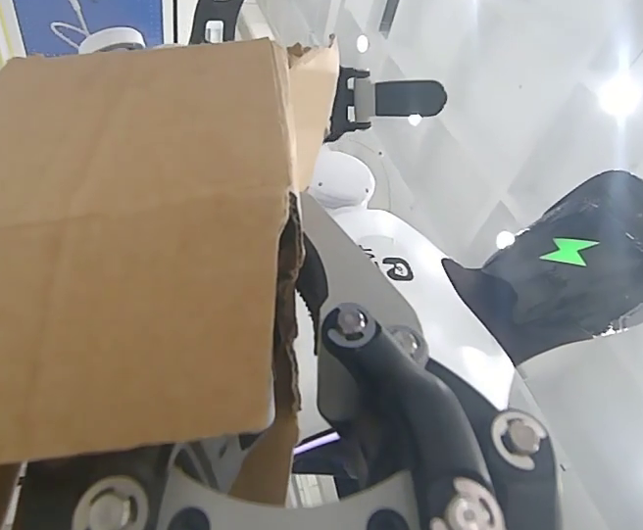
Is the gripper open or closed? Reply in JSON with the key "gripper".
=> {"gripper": "open"}
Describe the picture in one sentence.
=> A brown cardboard box fills the left side of a close-up view beside dark gripper linkages, with white and black robot parts and a shiny pale tiled floor behind.
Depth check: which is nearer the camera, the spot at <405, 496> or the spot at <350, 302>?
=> The spot at <405, 496> is the nearer one.
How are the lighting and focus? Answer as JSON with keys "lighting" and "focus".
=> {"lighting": "bright, with glare reflecting off the floor", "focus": "slightly soft"}
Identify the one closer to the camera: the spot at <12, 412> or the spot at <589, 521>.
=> The spot at <12, 412> is closer to the camera.
